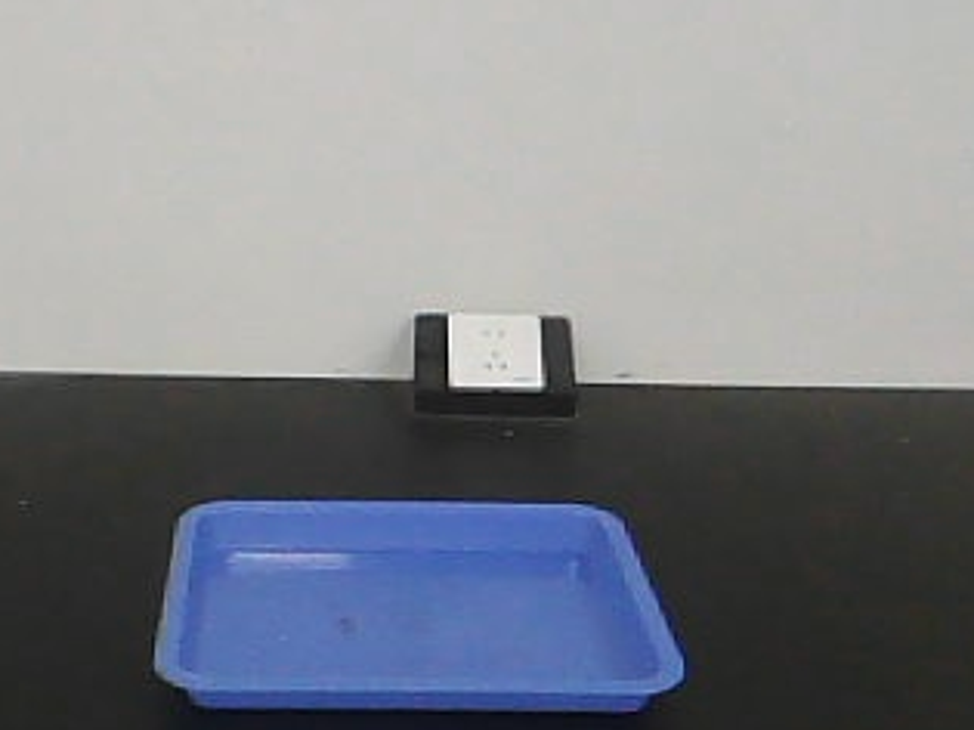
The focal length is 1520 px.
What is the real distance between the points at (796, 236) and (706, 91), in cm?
16.2
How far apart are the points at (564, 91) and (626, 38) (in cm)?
7.0
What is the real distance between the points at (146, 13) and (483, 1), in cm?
30.0
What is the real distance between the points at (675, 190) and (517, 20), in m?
0.213
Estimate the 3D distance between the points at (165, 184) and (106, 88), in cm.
10.1
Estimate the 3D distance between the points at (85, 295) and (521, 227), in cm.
42.1
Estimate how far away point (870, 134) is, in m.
1.386
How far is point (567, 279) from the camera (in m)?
1.433
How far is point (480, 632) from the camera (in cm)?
104.3
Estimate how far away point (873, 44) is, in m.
1.350
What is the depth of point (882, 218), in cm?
141.9
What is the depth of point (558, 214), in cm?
142.0
